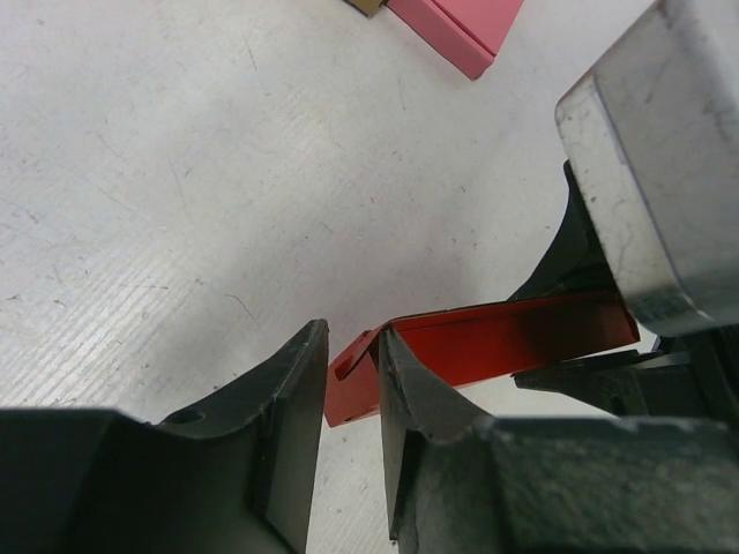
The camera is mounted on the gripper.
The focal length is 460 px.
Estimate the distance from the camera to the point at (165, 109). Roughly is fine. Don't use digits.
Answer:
Twenty-four centimetres.
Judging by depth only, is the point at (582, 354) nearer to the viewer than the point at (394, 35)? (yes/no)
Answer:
Yes.
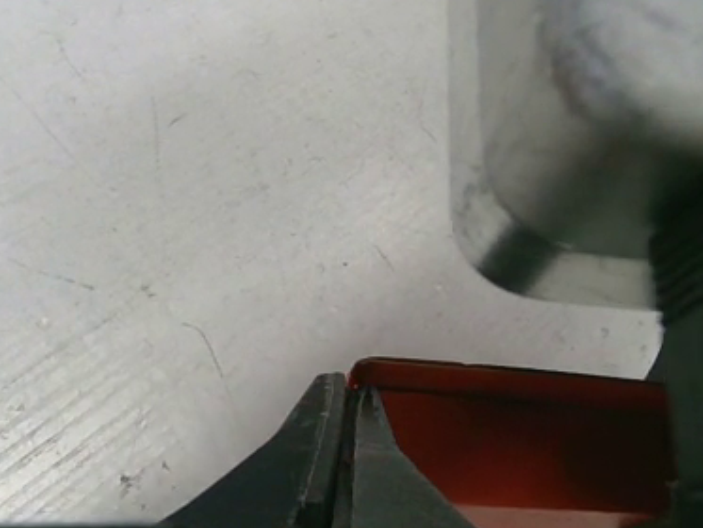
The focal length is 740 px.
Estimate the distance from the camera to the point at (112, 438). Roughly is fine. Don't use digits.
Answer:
Twenty-one centimetres.
